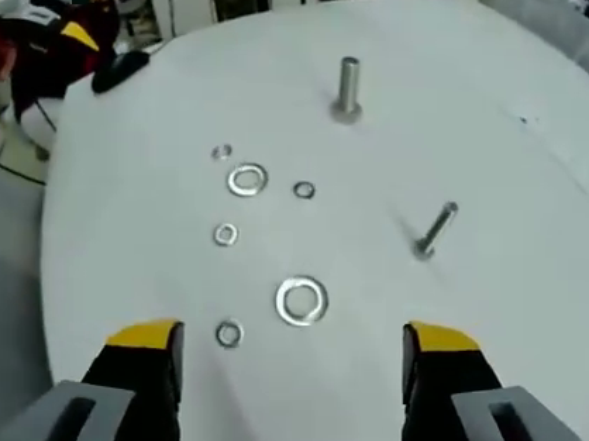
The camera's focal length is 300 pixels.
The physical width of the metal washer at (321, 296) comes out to 35 millimeters.
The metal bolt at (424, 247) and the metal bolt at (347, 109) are 155 millimeters apart.
